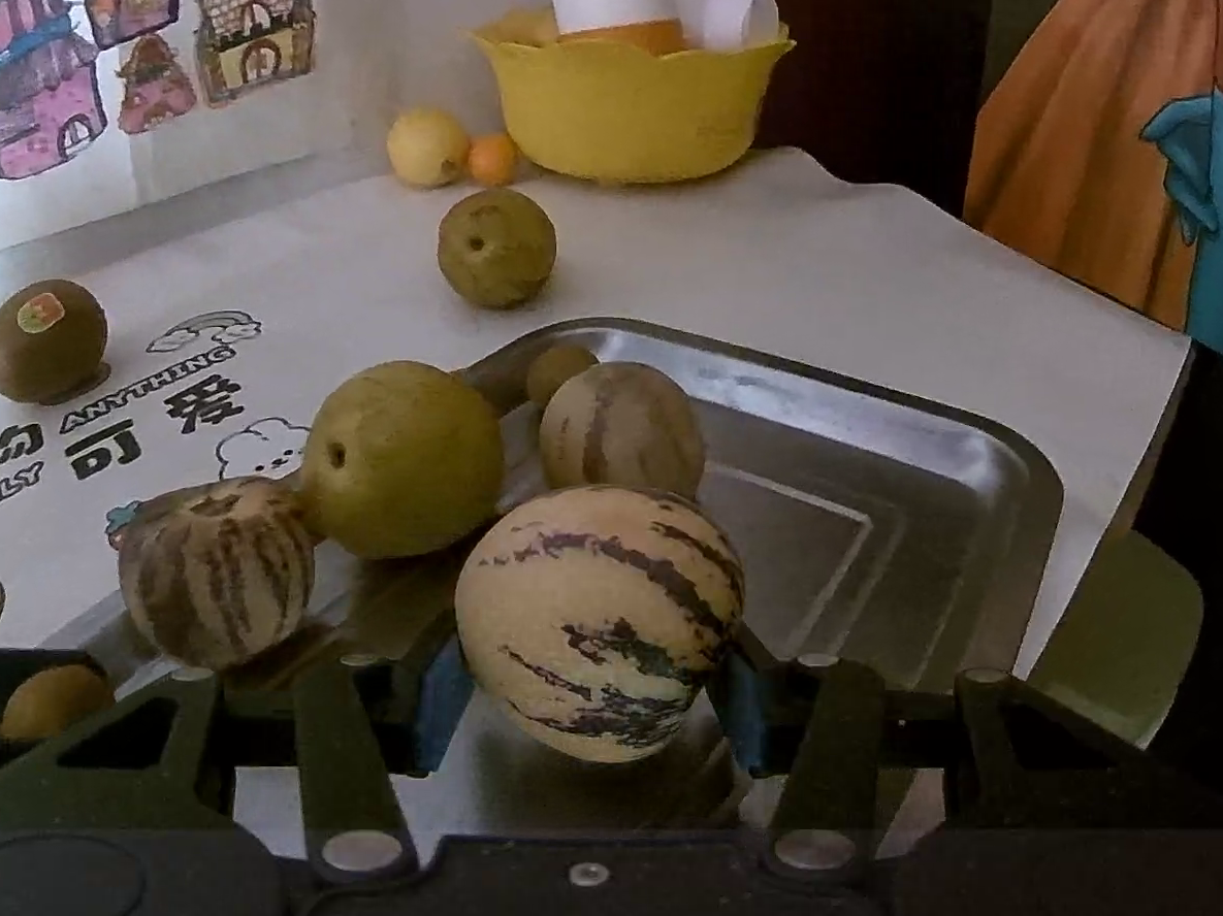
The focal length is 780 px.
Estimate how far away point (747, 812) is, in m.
0.147
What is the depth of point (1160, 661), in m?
0.470
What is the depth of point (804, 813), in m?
0.061
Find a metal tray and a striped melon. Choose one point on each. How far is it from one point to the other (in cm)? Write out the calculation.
Metal tray: pixel (974, 455), depth ≈ 22.4 cm
Striped melon: pixel (601, 622), depth ≈ 11.2 cm
Offset across the image ≈ 12.3 cm
Depth offset = 22.4 - 11.2 = 11.2 cm
Total distance = sqrt(offset across the image^2 + depth offset^2) = sqrt(12.3^2 + 11.2^2) = 16.6 cm
